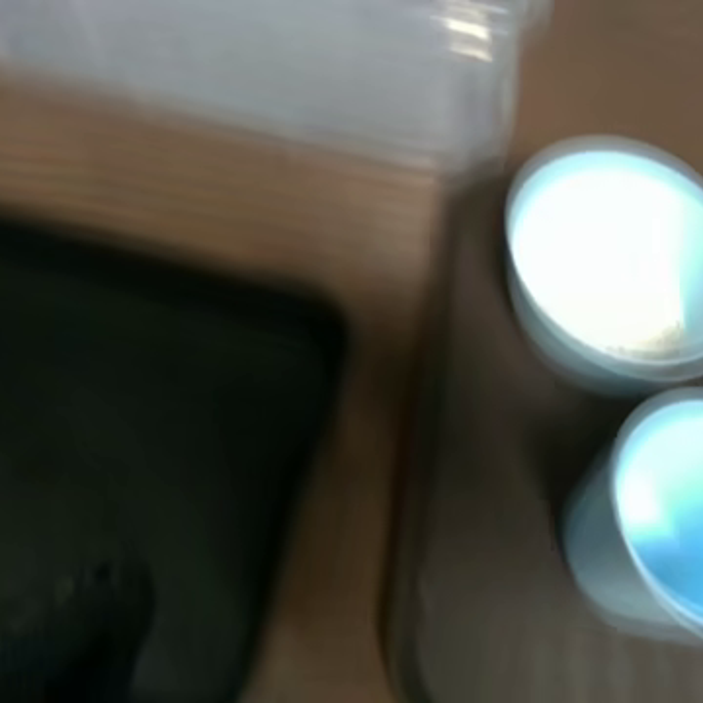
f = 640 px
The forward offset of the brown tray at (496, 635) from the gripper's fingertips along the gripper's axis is 11.0 centimetres.
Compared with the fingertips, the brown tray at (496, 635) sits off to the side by 2.6 centimetres to the right.
